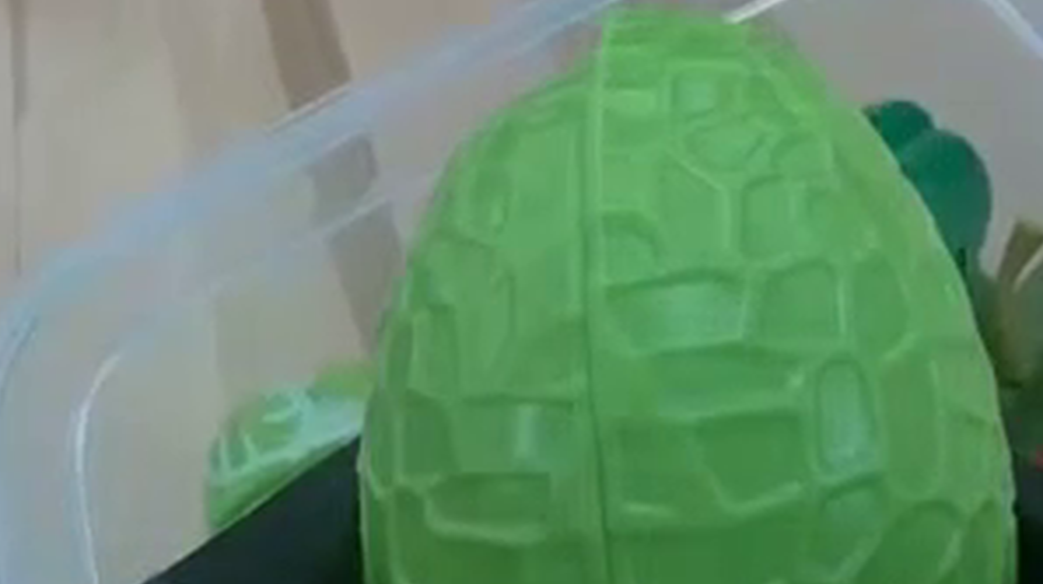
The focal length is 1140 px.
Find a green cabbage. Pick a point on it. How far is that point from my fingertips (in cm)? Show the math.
Where the fingertips would meet: at (660, 464), depth ≈ 10.9 cm
Green cabbage: at (691, 456), depth ≈ 6.6 cm
Forward = object depth - fingertip depth = 6.6 - 10.9 = -4.3 cm
Right of the fingertips ≈ -0.2 cm
Down from the fingertips ≈ -0.8 cm
Straight-line distance = √(forward² + right² + down²) = √((-4.3)² + (-0.2)² + (-0.8)²) = 4.4 cm
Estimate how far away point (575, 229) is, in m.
0.07
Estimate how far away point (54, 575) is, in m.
0.22
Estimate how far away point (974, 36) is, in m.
0.22
